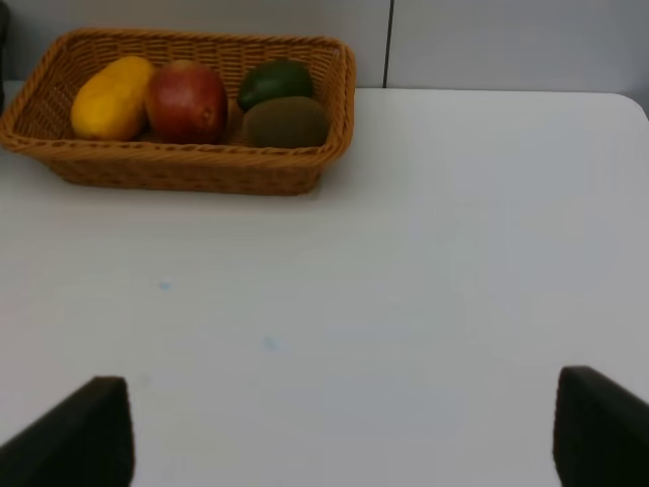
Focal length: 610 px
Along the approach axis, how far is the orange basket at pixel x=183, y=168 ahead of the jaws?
0.404 m
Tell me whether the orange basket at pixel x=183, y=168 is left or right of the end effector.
Left
